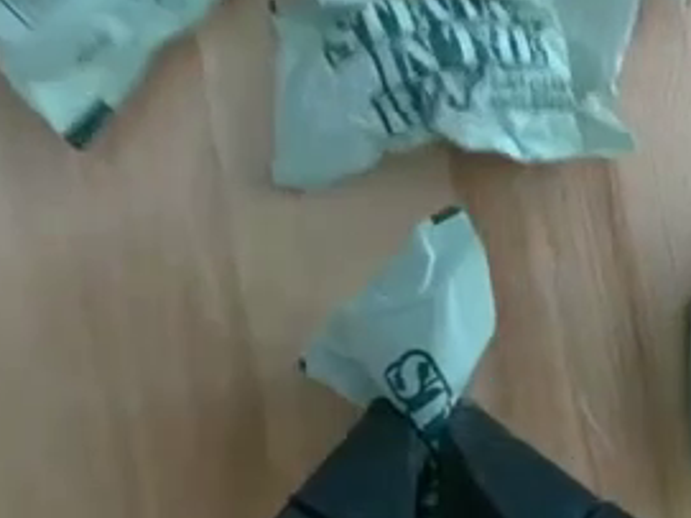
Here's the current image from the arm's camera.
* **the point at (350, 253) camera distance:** 0.113 m.
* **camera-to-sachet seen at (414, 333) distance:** 0.099 m.
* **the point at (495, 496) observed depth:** 0.077 m.
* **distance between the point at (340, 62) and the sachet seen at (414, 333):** 0.034 m.
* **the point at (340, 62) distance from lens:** 0.103 m.
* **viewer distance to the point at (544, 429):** 0.115 m.
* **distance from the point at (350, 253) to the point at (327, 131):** 0.017 m.
